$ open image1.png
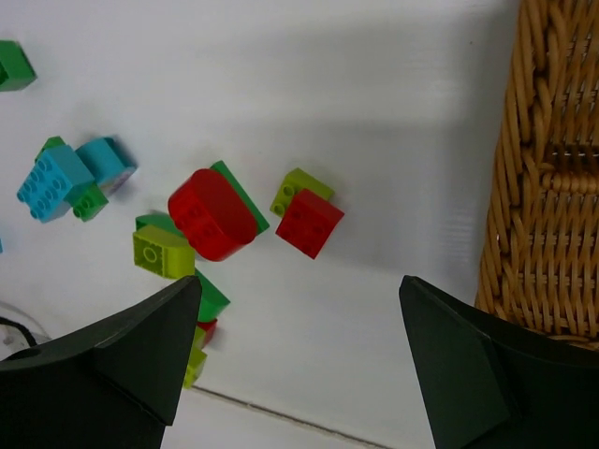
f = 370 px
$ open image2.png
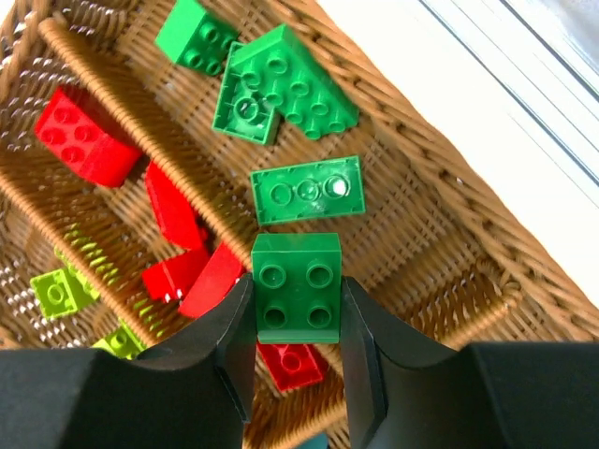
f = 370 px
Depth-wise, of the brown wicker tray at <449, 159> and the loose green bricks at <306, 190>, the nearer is the brown wicker tray.
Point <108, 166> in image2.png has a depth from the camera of 221mm.
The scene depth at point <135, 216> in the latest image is 261mm.
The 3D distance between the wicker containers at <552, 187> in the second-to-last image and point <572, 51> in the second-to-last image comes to 73mm.
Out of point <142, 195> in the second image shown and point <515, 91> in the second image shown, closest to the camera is point <515, 91> in the second image shown.
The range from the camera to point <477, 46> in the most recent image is 209mm.
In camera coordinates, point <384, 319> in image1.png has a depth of 280mm.
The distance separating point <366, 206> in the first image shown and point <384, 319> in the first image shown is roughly 92mm.
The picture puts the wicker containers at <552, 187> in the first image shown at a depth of 150mm.
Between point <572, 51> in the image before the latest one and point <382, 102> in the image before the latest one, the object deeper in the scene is point <382, 102> in the image before the latest one.
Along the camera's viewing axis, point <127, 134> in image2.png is 227mm out.
